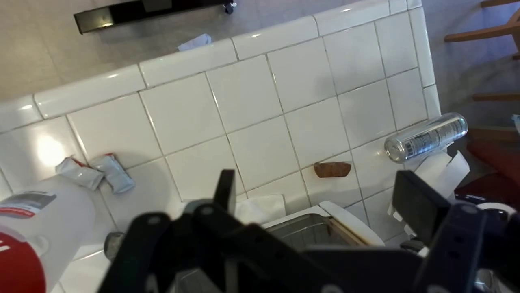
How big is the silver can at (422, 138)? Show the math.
True size: about 16.2 cm
Opposite edges: (386, 152), (467, 123)
Size in the image = sqrt((467 - 386)^2 + (152 - 123)^2) = 86 px
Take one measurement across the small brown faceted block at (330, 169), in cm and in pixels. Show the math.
True size: about 7.1 cm
Opposite edges: (314, 170), (351, 169)
Size in the image = sqrt((351 - 314)^2 + (170 - 169)^2) = 37 px
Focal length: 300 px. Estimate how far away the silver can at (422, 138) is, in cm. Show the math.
Distance from the camera = focal length * true size / size in the image = 300 * 16.2 / 86 = 56.5 cm
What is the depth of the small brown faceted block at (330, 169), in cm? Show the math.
Distance from the camera = focal length * true size / size in the image = 300 * 7.1 / 37 = 57.6 cm
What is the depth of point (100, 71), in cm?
130.5
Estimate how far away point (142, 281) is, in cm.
8.0
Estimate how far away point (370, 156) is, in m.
0.602
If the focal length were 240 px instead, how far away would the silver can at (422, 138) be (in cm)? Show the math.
Distance from the camera = focal length * true size / size in the image = 240 * 16.2 / 86 = 45.2 cm
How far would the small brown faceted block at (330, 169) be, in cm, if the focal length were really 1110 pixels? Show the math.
Distance from the camera = focal length * true size / size in the image = 1110 * 7.1 / 37 = 213.0 cm
